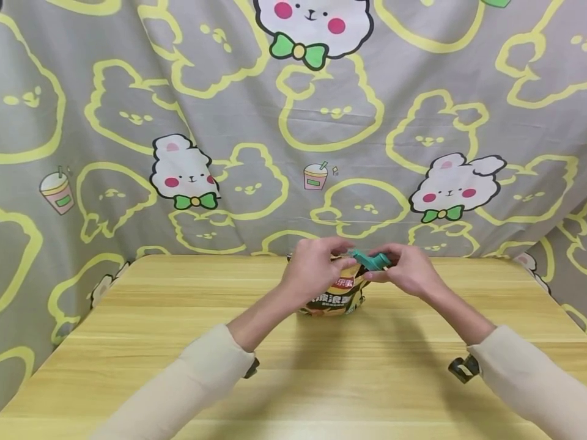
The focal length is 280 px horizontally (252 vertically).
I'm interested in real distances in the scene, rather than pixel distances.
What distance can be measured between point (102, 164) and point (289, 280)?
0.51 m

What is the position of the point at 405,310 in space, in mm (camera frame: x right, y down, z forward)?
(239, 213, 585)

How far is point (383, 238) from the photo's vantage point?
0.71 metres

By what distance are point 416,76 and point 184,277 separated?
684 mm

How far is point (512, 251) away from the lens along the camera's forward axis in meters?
0.67

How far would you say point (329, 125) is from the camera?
0.55 m

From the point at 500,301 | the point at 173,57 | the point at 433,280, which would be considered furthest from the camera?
the point at 500,301

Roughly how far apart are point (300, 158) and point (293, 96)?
0.444ft

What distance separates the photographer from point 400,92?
516 millimetres

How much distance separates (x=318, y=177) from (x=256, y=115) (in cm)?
19.0

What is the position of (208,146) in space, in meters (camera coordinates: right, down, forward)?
(-0.164, -0.161, 0.577)

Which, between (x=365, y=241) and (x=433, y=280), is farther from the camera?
(x=365, y=241)

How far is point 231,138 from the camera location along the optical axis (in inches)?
22.90

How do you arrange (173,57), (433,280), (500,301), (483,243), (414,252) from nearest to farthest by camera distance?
(433,280) → (414,252) → (173,57) → (500,301) → (483,243)

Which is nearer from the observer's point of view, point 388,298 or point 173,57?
point 173,57

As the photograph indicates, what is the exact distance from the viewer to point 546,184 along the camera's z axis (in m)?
0.55

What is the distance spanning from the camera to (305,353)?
0.51 m

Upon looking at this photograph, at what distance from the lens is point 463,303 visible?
0.34 metres

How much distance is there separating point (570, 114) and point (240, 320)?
0.67 meters

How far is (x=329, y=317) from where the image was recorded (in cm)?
56.8

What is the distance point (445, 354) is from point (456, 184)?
394 millimetres

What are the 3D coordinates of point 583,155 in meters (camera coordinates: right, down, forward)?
(0.534, -0.133, 0.475)

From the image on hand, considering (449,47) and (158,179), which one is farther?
(158,179)
